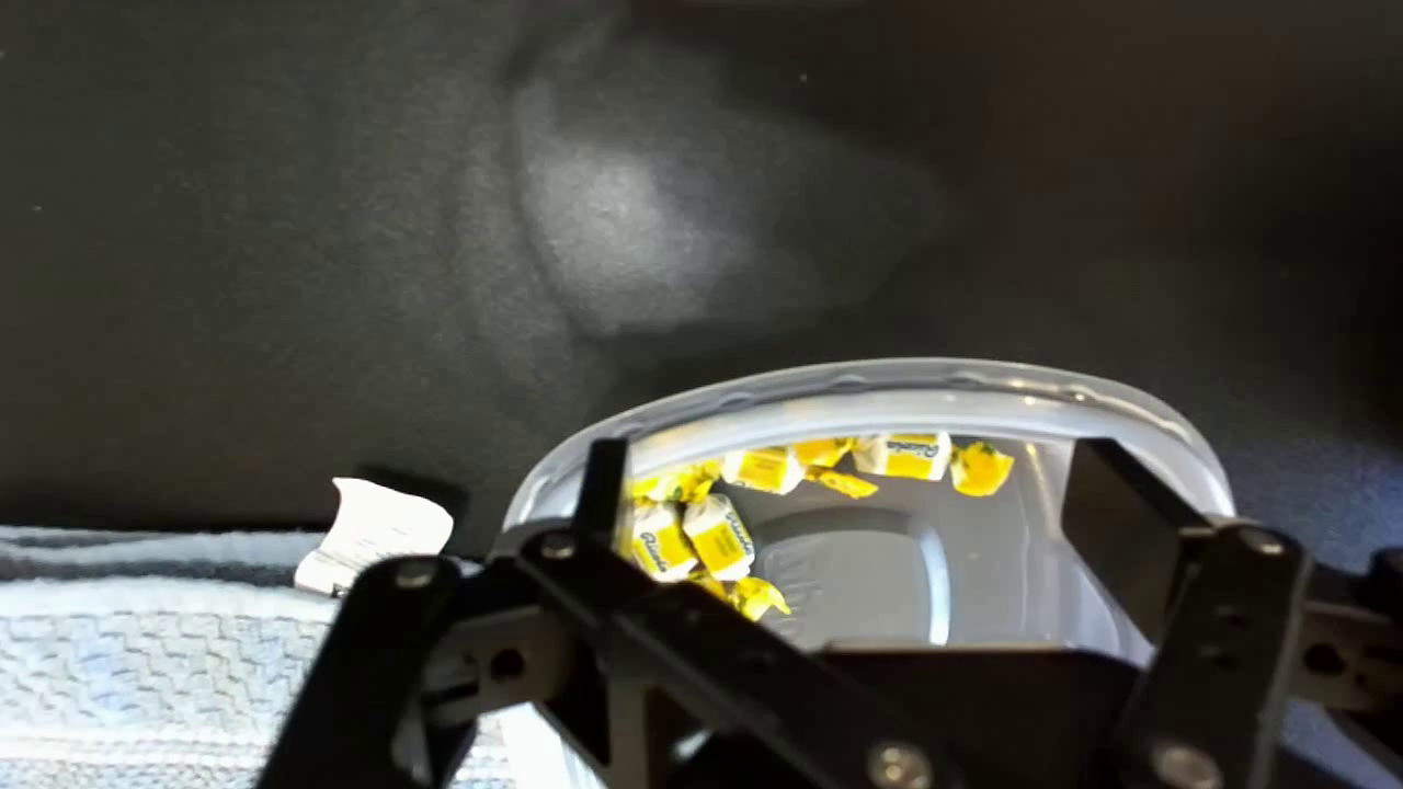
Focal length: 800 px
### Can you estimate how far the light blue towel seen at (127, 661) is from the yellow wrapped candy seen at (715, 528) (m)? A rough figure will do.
about 0.17 m

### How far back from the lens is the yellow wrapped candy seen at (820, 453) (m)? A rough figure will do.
about 0.22 m

